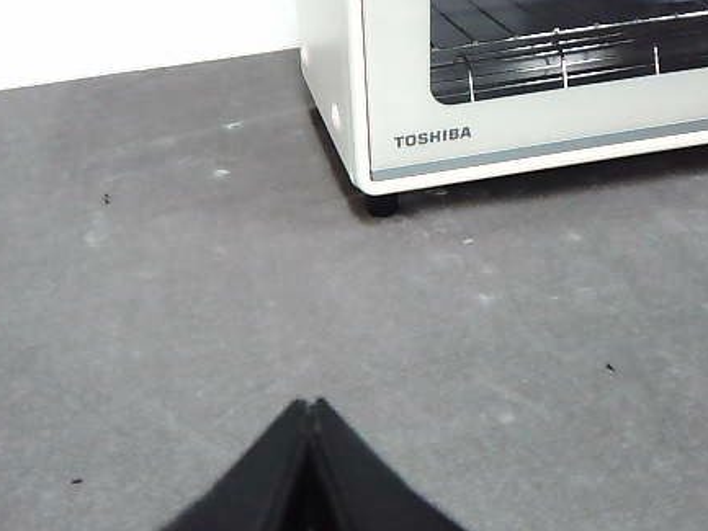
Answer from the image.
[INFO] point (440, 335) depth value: 33.9 cm
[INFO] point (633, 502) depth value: 25.8 cm
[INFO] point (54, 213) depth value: 46.1 cm
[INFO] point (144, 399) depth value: 31.3 cm
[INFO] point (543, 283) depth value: 36.8 cm
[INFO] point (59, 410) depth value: 31.0 cm
